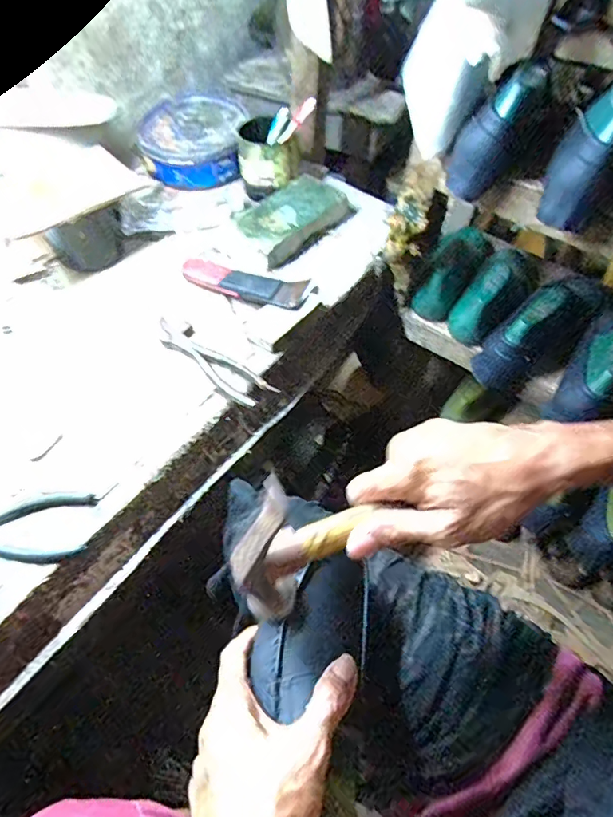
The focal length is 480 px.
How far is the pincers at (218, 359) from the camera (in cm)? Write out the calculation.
Endpoints: (161, 318), (275, 394)
Actual size ≈ 16.4 cm
Apparent size = sqrt((275 - 161)^2 + (394 - 318)^2) = 137 px
Depth = focal length * actual size / apparent size = 480 * 16.4 / 137 = 57.5 cm
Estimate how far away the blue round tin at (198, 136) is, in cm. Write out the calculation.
Endpoints: (136, 143), (236, 143)
Actual size ≈ 17.0 cm
Apparent size = 236 - 136 = 100 px
Depth = focal length * actual size / apparent size = 480 * 17.0 / 100 = 81.6 cm
